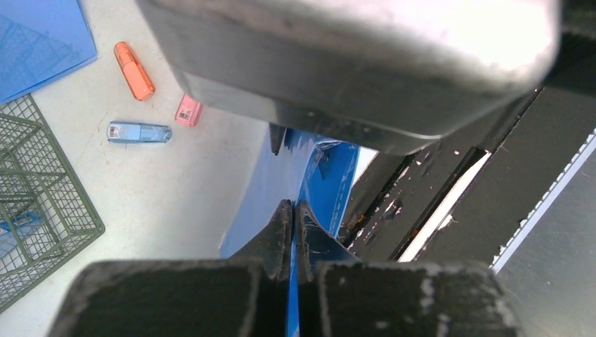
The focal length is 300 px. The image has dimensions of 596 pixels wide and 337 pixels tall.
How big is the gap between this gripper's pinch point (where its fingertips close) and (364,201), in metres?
0.193

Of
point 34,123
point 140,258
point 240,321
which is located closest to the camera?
point 240,321

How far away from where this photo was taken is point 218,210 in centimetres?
35.4

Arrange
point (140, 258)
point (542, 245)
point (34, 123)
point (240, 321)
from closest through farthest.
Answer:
1. point (240, 321)
2. point (542, 245)
3. point (140, 258)
4. point (34, 123)

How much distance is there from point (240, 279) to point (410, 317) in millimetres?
18

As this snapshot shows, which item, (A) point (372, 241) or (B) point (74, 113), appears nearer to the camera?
(A) point (372, 241)

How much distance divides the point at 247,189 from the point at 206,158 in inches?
2.72

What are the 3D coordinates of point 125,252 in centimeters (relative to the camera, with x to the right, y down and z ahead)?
(-21.6, 10.3, 37.2)

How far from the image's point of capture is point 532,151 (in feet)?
0.958

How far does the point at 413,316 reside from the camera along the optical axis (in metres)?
0.030

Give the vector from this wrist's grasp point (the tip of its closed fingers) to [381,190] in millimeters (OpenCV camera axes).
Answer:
(89, 5, 176)

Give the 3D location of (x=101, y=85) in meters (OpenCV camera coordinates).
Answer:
(-0.262, -0.112, 0.397)

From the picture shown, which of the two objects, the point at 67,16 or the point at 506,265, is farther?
the point at 67,16

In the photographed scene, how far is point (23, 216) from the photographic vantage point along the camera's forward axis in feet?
1.282

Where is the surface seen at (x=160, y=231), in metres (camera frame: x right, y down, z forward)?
(-0.169, 0.075, 0.365)

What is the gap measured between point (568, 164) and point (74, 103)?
0.580 m

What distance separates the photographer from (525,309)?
28.5cm

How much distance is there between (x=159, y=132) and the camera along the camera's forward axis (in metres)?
0.363

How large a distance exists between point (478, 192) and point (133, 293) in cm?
33.1

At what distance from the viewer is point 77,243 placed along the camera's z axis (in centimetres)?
38.1

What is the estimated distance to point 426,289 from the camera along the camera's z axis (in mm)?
32

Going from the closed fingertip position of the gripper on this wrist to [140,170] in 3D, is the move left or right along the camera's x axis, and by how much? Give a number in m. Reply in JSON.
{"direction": "left", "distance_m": 0.197}

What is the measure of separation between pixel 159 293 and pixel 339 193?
112 mm

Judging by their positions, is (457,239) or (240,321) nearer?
(240,321)

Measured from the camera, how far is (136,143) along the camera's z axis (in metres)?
0.380

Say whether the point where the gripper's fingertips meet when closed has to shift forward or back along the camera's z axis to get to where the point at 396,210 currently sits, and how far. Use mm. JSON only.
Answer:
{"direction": "forward", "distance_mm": 166}
